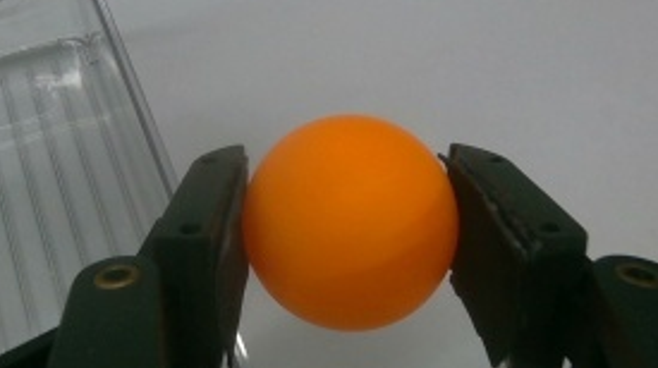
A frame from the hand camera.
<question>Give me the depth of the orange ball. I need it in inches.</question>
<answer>3.1</answer>
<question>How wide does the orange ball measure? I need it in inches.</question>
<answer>1.4</answer>
